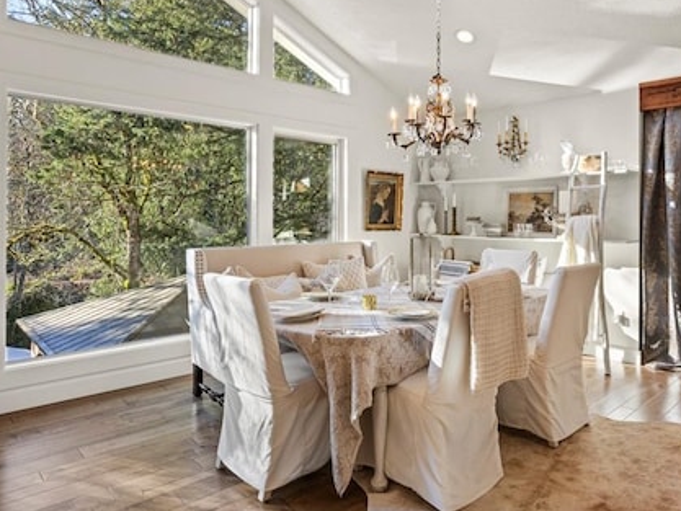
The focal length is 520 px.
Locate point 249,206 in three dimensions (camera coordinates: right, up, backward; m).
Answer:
(-0.83, 0.46, -4.91)

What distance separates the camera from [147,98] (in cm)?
422

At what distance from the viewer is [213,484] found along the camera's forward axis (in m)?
2.72

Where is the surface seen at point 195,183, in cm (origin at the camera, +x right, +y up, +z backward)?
(-124, 63, -462)

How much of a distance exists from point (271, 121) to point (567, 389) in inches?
134

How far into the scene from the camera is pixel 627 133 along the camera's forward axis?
458 cm

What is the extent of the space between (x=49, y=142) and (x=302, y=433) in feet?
9.36

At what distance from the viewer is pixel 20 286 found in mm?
3891

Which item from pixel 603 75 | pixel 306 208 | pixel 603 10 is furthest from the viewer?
pixel 306 208

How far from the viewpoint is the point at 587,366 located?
14.8ft

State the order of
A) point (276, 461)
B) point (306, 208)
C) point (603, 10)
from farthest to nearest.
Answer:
1. point (306, 208)
2. point (603, 10)
3. point (276, 461)

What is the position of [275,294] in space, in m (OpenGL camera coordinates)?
(-0.43, -0.26, -3.65)

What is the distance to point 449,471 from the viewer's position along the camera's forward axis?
92.3 inches

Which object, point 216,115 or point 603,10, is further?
point 216,115

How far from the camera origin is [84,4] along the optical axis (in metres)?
3.98

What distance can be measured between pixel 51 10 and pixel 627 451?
15.5 feet

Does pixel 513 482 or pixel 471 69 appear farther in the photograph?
pixel 471 69

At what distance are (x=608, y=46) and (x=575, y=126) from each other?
110 cm

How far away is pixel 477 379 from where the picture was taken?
2.32 metres

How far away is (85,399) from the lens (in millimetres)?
4023

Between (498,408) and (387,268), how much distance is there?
1652 millimetres

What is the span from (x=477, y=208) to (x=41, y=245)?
166 inches
